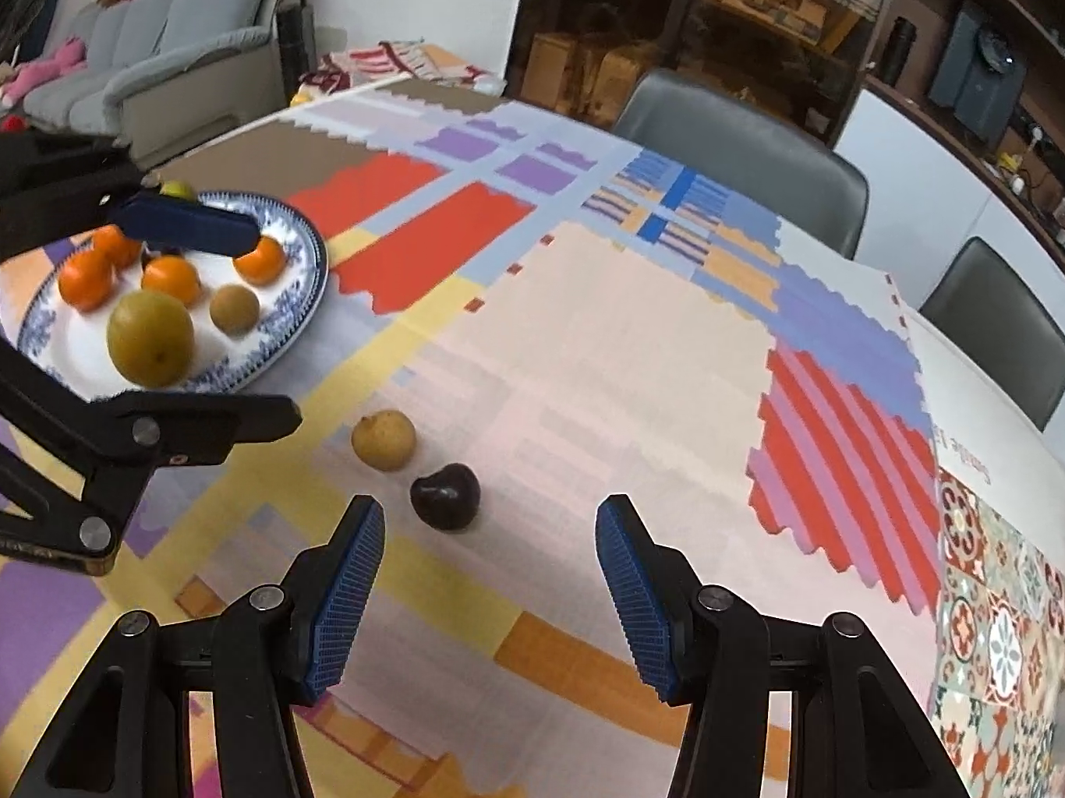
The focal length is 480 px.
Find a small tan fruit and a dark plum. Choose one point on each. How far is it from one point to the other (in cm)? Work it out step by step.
Small tan fruit: pixel (384, 439), depth ≈ 19.3 cm
Dark plum: pixel (446, 494), depth ≈ 18.2 cm
Difference in the image plane ≈ 3.3 cm
Depth difference = 19.3 − 18.2 = 1.1 cm
Distance = √(difference in the image plane² + depth difference²) = √(3.3² + 1.1²) = 3.5 cm
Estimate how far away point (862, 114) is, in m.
0.654
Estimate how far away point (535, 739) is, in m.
0.142
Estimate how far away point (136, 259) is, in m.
0.263
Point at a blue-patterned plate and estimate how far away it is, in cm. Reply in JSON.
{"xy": [306, 288], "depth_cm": 25.6}
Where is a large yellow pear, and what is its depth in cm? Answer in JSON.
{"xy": [148, 337], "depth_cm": 18.2}
